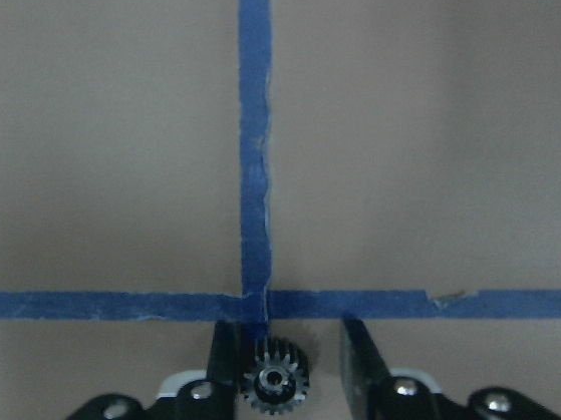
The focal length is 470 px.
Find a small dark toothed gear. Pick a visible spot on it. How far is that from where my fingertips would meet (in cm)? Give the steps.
Where the fingertips would meet: pixel (287, 348), depth ≈ 16.0 cm
Small dark toothed gear: pixel (276, 374), depth ≈ 14.6 cm
Forward = object depth − fingertip depth = 14.6 − 16.0 = -1.4 cm
Right of the fingertips ≈ -0.5 cm
Down from the fingertips ≈ 0.3 cm
Total distance = √(forward² + right² + down²) = √((-1.4)² + (-0.5)² + 0.3²) = 1.5 cm
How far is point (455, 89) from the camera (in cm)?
14.1
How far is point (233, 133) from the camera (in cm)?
14.5
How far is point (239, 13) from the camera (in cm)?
14.0
